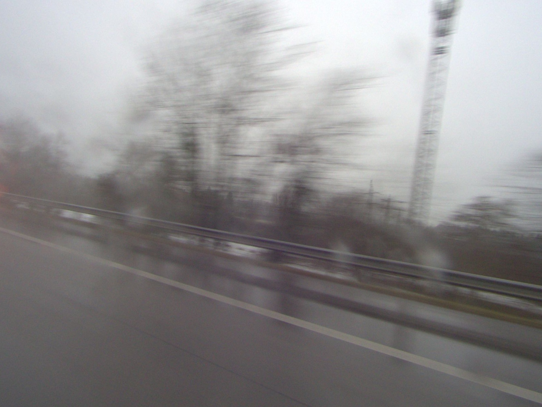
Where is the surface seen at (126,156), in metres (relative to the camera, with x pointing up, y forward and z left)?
(2.74, 20.47, 8.84)

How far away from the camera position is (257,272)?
860cm

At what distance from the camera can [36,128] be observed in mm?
32773

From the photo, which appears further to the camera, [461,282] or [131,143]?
[131,143]

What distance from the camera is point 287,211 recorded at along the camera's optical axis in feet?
48.6

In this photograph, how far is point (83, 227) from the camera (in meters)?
14.6

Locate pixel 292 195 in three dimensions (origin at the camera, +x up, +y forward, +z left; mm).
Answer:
(317, 14050, -902)

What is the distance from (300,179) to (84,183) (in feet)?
72.0

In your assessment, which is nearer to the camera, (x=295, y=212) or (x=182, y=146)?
(x=295, y=212)

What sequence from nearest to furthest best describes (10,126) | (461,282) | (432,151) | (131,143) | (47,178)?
(461,282), (432,151), (131,143), (47,178), (10,126)

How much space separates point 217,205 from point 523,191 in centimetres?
1347

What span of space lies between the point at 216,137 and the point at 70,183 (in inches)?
628

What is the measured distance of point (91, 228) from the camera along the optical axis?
1458 centimetres

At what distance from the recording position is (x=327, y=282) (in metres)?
8.63

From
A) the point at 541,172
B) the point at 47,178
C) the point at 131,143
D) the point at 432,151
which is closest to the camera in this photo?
the point at 432,151

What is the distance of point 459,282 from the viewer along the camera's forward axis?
7574 mm

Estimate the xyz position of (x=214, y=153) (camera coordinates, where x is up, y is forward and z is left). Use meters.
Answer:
(2.64, 18.53, 3.13)

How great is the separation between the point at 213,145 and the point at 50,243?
10.9m

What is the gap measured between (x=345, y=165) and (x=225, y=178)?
578 cm

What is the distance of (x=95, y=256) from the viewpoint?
7752 millimetres

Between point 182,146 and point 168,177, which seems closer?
point 182,146

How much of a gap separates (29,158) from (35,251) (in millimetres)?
31785

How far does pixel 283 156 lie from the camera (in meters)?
15.7
